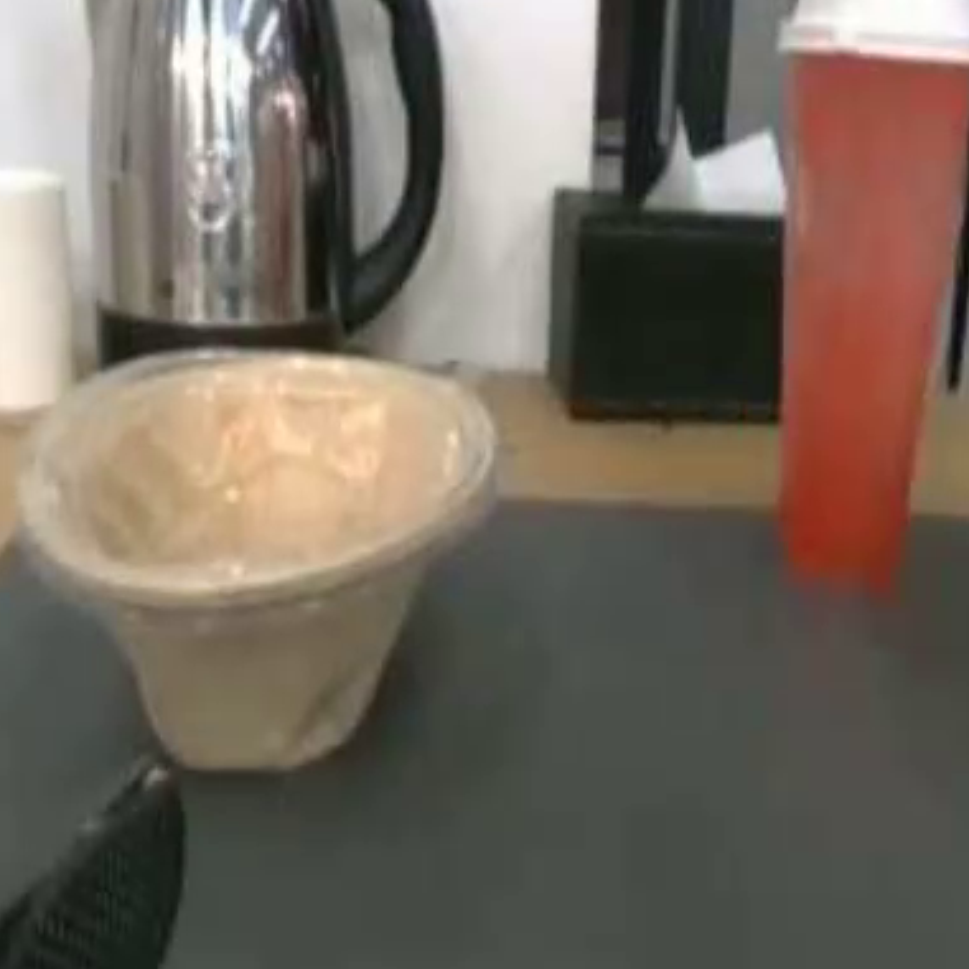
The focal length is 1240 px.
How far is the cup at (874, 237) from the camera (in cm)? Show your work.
True size ≈ 6.9 cm
Edge pixels: (787, 236), (957, 238)
Size in the image = √((957 - 787)² + (238 - 236)²) = 170 px
Distance = focal length · true size / size in the image = 1240 · 6.9 / 170 = 50.3 cm
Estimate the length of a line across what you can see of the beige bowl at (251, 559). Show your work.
True size ≈ 10.7 cm
Edge pixels: (36, 559), (431, 559)
Size in the image = 431 - 36 = 395 px
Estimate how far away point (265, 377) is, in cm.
50.2
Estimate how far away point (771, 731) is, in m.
0.432
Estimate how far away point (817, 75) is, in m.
0.493
